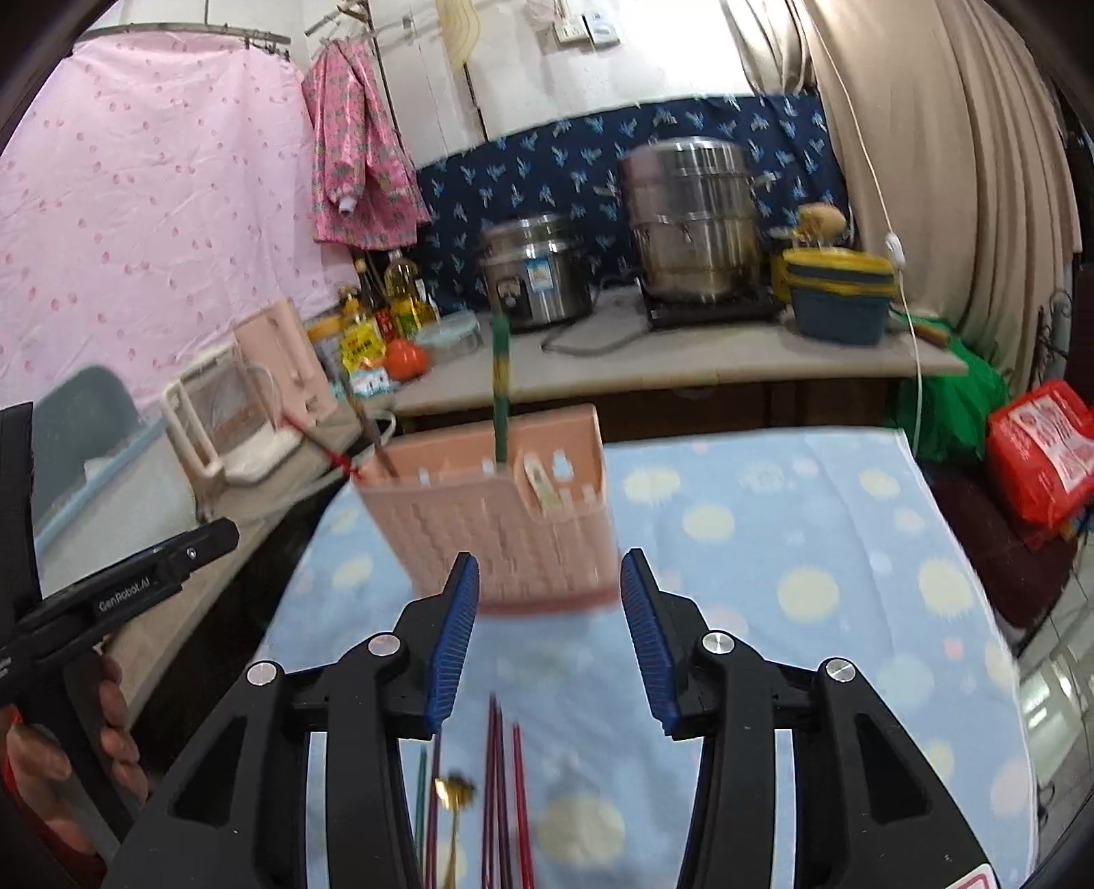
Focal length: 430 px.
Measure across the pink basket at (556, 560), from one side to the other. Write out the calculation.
Actual span ≈ 15.5 cm
Edges: (473, 424), (504, 610)
Span in the image = √((504 − 473)² + (610 − 424)²) = 189 px
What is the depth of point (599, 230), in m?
1.038
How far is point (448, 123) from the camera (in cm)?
97.8
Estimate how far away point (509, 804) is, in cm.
20.2
